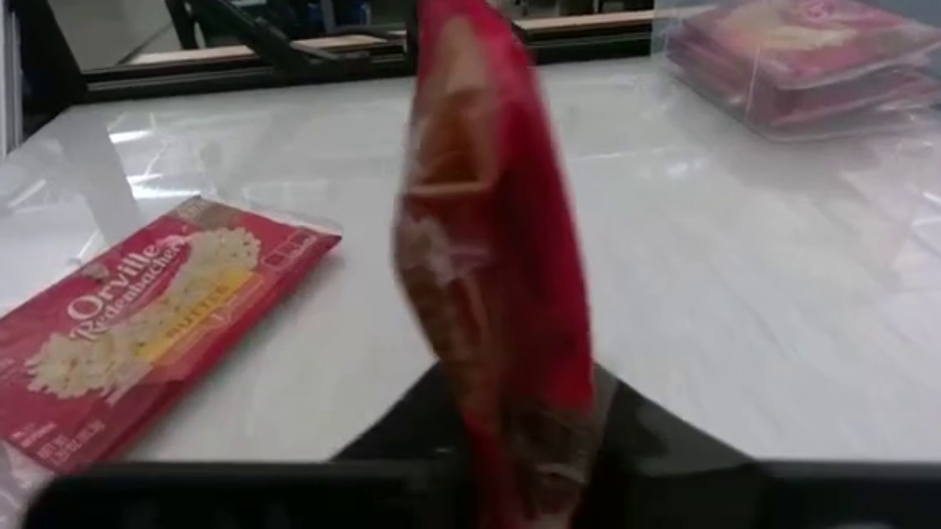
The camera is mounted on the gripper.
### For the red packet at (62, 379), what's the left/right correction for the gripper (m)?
left by 0.163

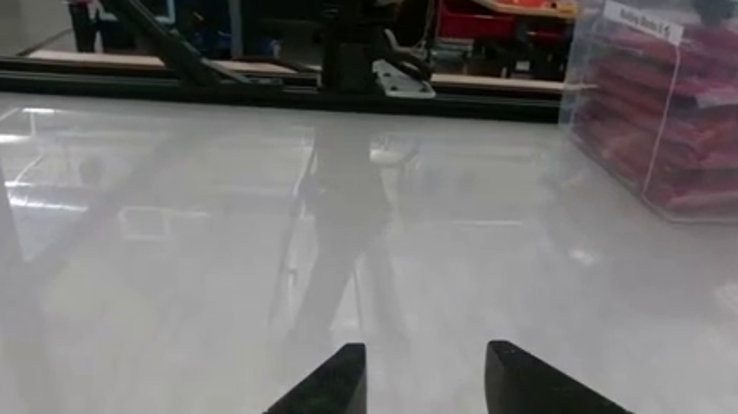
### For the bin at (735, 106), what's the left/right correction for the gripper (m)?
right by 0.219

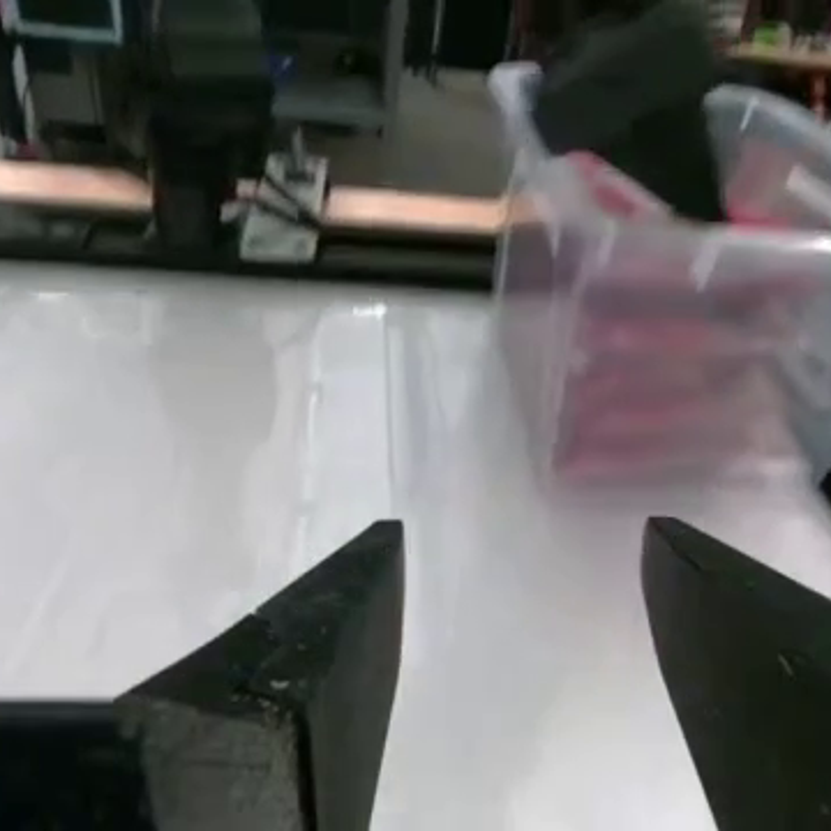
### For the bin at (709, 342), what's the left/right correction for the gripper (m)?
right by 0.099

